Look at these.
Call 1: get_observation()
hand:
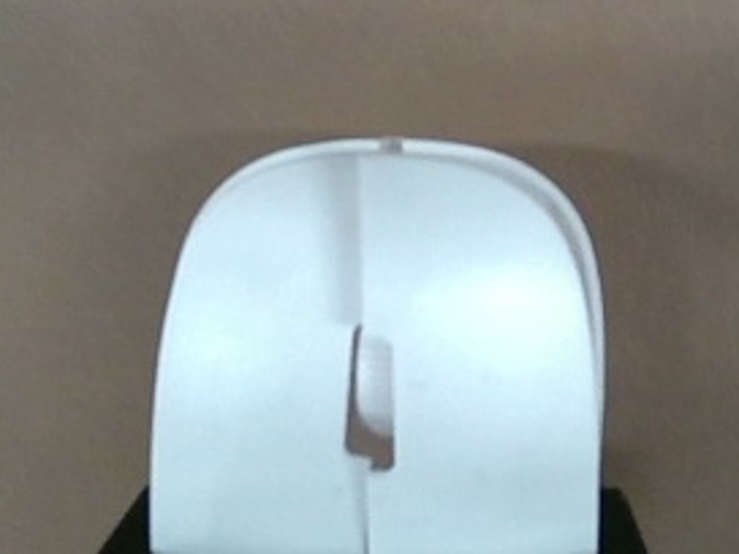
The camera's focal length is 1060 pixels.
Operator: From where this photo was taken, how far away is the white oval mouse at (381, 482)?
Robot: 5.2 inches
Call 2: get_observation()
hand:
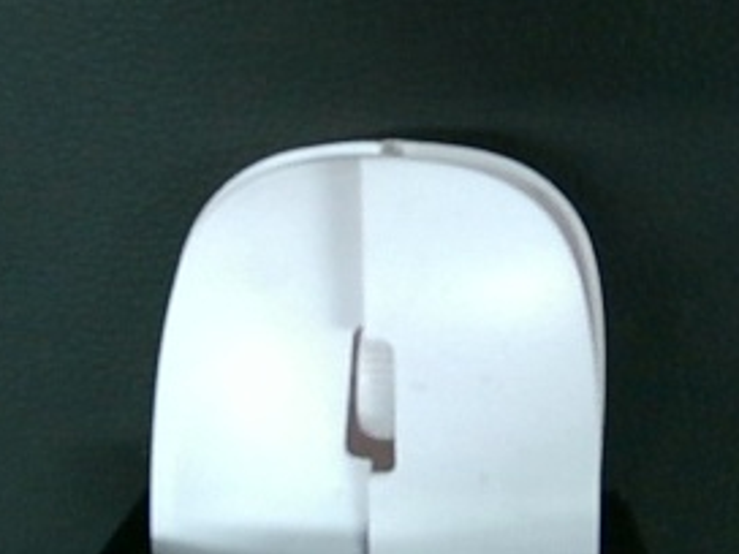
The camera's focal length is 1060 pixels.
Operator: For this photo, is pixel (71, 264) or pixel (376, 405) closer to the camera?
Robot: pixel (376, 405)
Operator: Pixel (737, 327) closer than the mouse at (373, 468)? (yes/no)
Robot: no
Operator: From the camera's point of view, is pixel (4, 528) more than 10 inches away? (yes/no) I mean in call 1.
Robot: no
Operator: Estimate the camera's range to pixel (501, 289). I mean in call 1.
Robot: 5.0 inches
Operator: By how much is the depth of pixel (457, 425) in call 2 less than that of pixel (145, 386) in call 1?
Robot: 1.8 inches
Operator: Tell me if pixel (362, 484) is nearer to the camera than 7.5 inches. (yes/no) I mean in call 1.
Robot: yes
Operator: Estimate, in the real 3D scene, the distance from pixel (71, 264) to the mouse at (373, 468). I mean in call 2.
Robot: 2.3 inches
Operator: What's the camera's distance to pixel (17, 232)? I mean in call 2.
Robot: 6.3 inches
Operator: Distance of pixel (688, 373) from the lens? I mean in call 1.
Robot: 6.6 inches
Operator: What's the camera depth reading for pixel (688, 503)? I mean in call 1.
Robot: 6.8 inches
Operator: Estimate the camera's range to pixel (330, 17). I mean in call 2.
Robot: 5.8 inches
